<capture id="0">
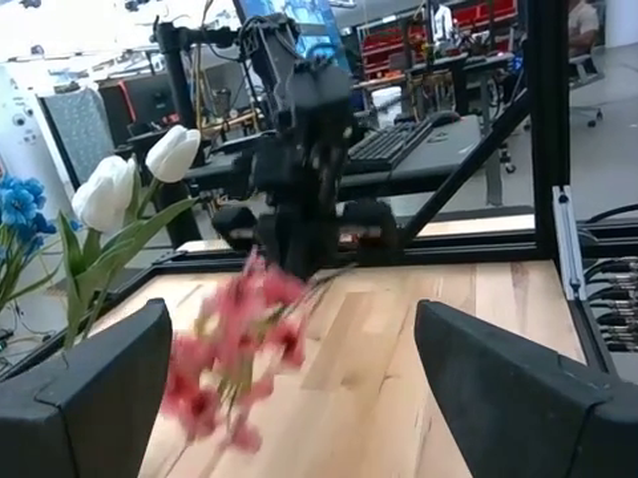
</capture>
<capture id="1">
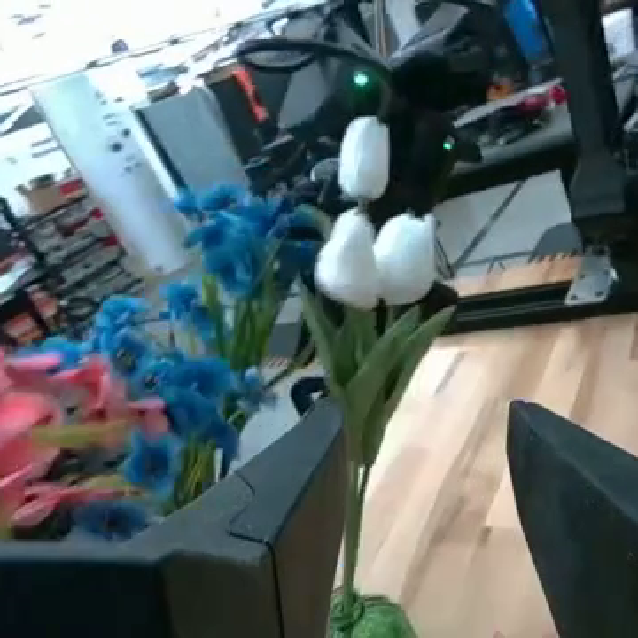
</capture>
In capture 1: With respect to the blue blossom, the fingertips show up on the right side of the frame.
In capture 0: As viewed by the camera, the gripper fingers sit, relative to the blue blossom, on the right.
